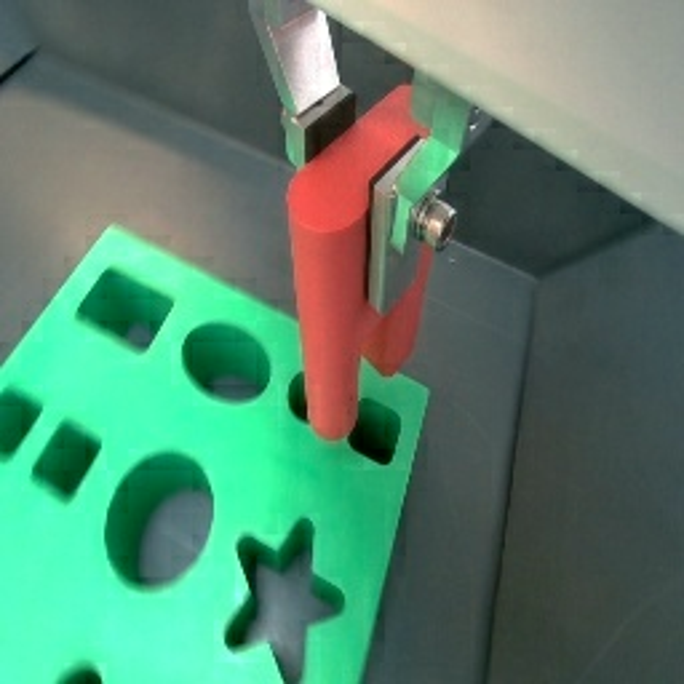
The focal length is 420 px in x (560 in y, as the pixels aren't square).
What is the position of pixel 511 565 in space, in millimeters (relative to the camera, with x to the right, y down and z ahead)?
(105, 100, 246)

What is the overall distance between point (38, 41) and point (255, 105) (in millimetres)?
256

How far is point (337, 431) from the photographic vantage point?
18.5cm

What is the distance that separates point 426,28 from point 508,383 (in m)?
0.272

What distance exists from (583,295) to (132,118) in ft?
1.377

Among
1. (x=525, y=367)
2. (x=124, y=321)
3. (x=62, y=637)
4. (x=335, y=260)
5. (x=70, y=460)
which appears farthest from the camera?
(x=525, y=367)

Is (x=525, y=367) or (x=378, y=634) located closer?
(x=378, y=634)

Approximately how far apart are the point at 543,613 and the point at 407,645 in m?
0.075

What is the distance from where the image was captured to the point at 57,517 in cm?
20.4

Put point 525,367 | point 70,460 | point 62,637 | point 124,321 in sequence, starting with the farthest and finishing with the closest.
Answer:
1. point 525,367
2. point 124,321
3. point 70,460
4. point 62,637

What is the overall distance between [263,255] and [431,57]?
28.0cm

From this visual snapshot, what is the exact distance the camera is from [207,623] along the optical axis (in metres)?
0.190

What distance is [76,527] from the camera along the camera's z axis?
0.202 meters

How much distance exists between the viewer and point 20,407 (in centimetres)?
23.9

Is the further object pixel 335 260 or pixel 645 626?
pixel 645 626

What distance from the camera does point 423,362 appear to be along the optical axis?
0.315 m

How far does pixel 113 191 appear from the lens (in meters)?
0.364

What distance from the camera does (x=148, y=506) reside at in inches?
9.62

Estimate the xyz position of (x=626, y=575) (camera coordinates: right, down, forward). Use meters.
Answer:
(0.144, 0.086, 0.203)

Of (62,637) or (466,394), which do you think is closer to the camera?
(62,637)

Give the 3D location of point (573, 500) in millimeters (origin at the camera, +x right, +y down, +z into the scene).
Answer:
(138, 69, 239)

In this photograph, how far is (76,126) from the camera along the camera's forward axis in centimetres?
39.5
